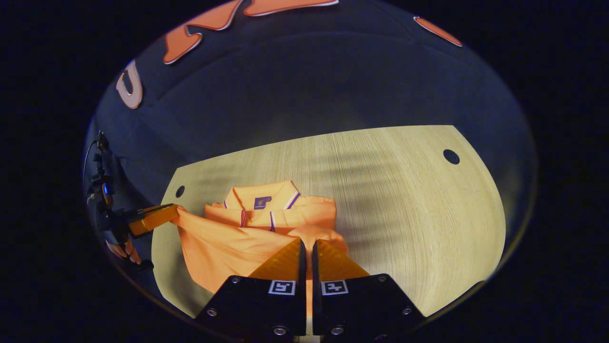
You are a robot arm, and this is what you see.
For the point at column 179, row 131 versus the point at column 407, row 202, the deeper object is the point at column 179, row 131.
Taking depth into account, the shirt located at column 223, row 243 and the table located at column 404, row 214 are 31.0 centimetres apart.
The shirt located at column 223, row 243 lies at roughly 20.5 centimetres from the camera.
